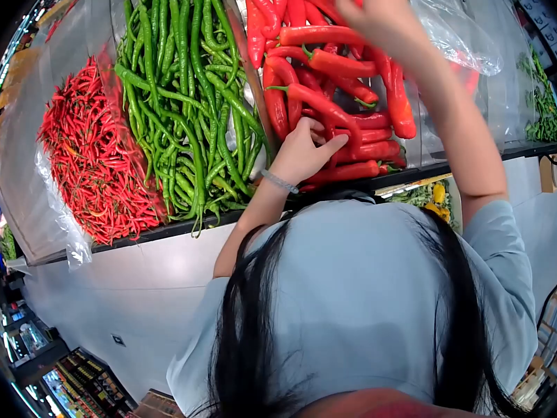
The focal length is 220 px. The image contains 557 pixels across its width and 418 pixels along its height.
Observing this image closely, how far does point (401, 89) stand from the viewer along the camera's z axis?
290mm

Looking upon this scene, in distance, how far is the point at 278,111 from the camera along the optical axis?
36.6cm

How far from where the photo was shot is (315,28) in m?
0.25

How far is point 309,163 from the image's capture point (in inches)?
11.57

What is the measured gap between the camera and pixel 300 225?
23.8cm

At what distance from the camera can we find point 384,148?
1.207 ft

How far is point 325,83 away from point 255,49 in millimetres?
144

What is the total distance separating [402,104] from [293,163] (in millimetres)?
235

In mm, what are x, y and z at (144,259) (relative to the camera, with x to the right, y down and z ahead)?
(-1203, 449, 1603)

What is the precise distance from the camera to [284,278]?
0.19m

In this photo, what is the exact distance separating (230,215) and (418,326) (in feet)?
1.29

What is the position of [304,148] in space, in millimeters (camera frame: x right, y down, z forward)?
(36, -86, 296)

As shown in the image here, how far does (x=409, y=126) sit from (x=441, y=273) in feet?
0.93

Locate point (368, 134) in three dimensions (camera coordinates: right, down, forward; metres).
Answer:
(0.165, -0.138, 0.355)

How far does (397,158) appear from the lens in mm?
406

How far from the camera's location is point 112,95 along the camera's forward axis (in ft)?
1.07
